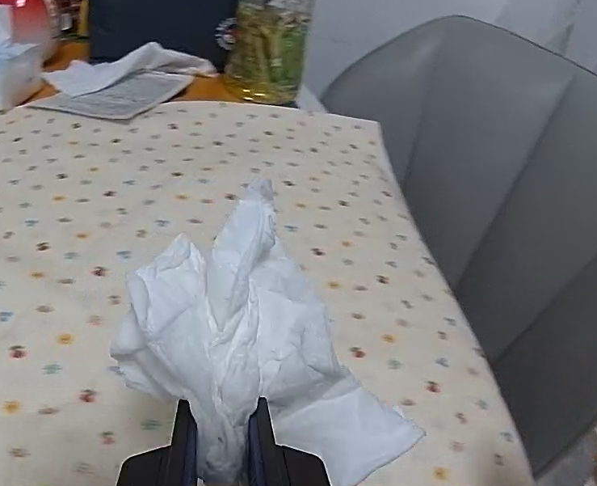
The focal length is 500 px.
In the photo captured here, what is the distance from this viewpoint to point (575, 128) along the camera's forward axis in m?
0.487

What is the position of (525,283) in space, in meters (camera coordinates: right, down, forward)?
(0.254, 0.039, 0.511)

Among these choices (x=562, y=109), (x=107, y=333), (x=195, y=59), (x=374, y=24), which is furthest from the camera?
(x=374, y=24)

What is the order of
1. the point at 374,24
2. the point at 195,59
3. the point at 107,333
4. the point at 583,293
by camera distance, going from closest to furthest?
the point at 107,333, the point at 583,293, the point at 195,59, the point at 374,24

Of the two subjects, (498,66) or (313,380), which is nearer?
(313,380)

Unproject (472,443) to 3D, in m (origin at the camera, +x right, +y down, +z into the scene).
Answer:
(0.095, 0.101, 0.235)

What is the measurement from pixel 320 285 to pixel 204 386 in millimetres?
200

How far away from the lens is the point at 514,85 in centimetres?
53.5

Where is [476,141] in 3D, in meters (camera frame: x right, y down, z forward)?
(0.212, -0.121, 0.555)

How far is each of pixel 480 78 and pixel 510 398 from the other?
0.366 meters

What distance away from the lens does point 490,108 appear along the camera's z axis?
546 mm

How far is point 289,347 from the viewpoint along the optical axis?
0.122 meters

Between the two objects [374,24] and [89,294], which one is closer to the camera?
[89,294]

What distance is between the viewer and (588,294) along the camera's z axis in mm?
441

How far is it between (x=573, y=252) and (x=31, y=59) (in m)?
0.597

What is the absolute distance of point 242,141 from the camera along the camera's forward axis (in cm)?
44.4

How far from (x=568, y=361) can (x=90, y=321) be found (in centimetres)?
43.6

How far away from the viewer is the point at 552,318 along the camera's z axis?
1.557ft

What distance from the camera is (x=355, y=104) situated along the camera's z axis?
1.900ft

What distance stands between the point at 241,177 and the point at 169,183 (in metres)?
0.060

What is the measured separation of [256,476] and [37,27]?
575mm

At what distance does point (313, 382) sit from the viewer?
0.127 metres
